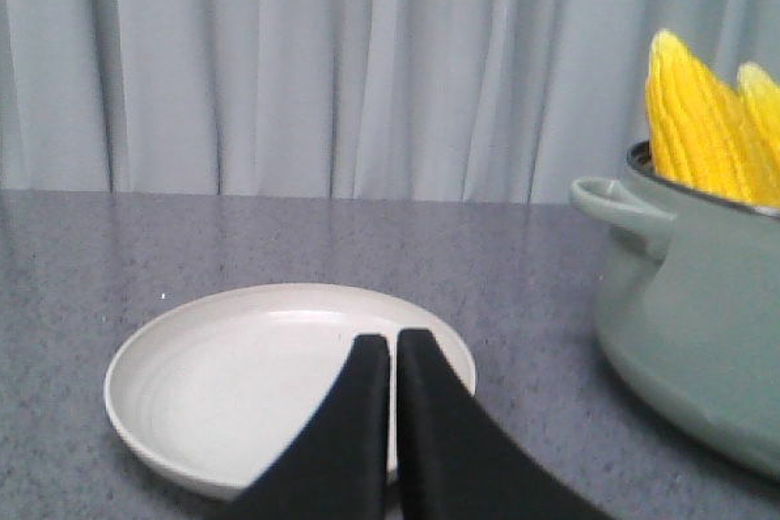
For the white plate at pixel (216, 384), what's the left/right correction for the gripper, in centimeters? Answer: 9.3 centimeters left.
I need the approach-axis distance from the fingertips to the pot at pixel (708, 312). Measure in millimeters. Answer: 168 millimeters.
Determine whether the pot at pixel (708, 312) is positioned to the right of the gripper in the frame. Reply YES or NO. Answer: YES.
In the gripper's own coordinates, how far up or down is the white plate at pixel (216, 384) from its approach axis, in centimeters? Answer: 15.1 centimeters down.
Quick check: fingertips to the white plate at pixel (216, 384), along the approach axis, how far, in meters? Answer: 0.204 meters.
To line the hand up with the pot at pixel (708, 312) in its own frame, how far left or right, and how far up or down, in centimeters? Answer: 15.3 centimeters right and 8.6 centimeters down.
